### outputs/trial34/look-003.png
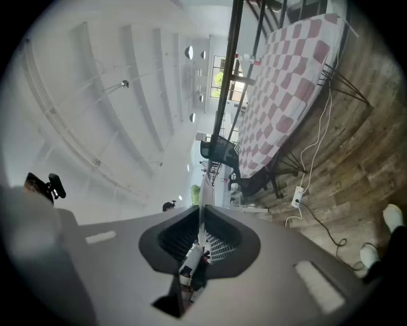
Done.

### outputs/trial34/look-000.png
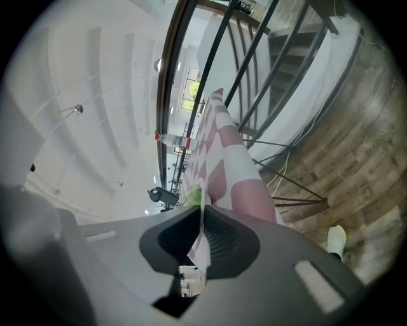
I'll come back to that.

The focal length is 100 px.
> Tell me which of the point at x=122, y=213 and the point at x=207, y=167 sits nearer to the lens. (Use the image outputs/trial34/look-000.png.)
That would be the point at x=207, y=167.
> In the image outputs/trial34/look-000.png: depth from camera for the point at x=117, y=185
The camera is 3.25 metres from the point at x=117, y=185.
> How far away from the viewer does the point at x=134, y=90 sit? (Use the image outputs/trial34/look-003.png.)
The depth is 2.43 metres.
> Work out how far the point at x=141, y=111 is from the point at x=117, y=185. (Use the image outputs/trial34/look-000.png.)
About 3.73 metres apart.
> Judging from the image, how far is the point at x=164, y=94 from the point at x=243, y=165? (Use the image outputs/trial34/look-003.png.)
roughly 4.91 metres
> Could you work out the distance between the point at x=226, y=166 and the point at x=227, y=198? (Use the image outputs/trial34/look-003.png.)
Just about 0.51 metres.
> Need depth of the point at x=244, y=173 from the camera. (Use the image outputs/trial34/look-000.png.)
Close to 0.12 metres.
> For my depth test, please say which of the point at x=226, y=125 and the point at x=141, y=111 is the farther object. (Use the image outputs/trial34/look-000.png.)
The point at x=141, y=111 is more distant.
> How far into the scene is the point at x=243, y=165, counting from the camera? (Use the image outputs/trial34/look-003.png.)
Maybe 0.79 metres.
